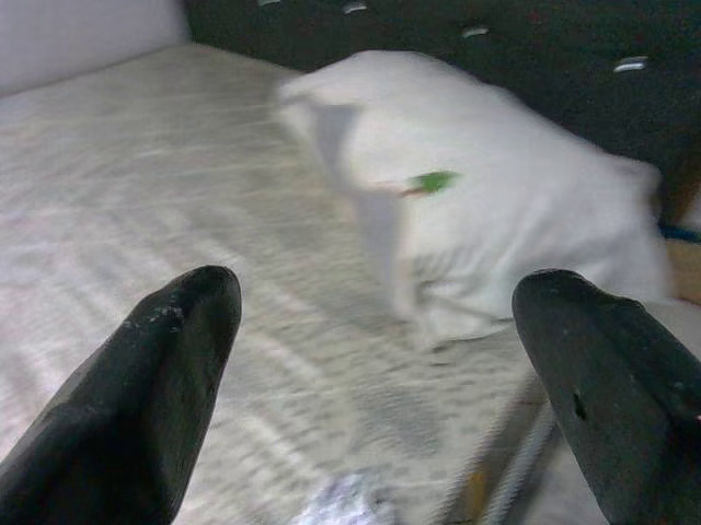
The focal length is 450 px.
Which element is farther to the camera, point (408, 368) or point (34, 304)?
point (34, 304)

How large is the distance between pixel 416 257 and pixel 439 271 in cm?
3.1

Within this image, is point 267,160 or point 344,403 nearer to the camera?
point 344,403

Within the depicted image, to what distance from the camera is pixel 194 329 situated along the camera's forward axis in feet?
0.246

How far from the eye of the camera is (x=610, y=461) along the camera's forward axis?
0.223 feet

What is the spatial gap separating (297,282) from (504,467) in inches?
12.59

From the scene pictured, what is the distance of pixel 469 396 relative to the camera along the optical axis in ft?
1.514

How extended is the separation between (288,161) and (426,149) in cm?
36.0

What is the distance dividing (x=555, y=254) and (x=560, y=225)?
3.3 centimetres

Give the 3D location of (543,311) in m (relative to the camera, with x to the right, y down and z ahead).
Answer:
(0.038, 0.009, 0.087)

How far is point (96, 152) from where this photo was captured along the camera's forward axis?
0.867m

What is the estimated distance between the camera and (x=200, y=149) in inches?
34.16

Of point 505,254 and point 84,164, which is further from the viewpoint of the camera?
point 84,164

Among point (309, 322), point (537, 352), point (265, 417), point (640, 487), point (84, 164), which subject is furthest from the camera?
point (84, 164)

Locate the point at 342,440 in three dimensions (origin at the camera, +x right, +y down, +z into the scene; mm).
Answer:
(-10, 169, 425)

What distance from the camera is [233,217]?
27.48 inches

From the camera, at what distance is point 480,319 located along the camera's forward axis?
0.501 m

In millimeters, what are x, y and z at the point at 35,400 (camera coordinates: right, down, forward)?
(-331, 143, 463)

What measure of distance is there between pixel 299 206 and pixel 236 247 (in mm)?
134

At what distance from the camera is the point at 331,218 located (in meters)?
0.692

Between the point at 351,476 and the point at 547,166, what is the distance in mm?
408

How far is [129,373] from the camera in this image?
0.197 ft

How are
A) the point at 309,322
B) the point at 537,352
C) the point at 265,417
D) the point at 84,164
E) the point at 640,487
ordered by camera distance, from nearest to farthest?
1. the point at 640,487
2. the point at 537,352
3. the point at 265,417
4. the point at 309,322
5. the point at 84,164
